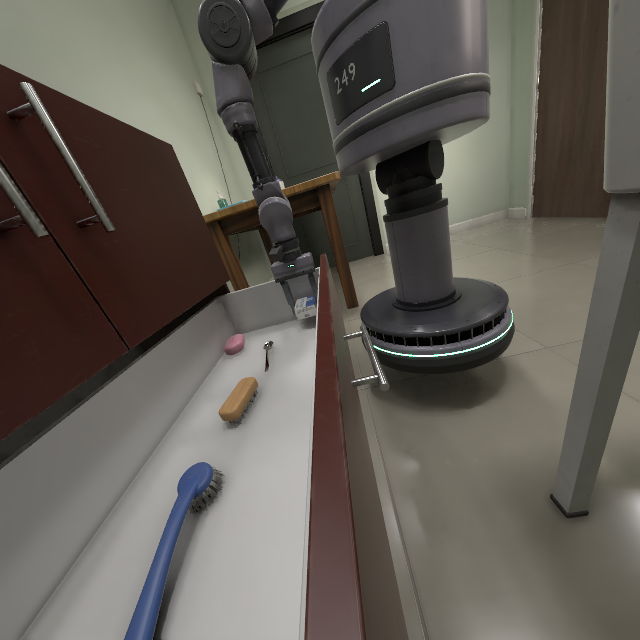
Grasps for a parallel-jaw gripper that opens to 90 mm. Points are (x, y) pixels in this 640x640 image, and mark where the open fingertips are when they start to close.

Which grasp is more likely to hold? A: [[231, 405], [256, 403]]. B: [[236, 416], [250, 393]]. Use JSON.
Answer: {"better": "A", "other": "too_narrow"}

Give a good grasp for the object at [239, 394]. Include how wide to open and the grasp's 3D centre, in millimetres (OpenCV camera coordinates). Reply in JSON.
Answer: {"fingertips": [[216, 423], [253, 415]], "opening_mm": 67, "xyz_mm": [-145, 170, 415]}

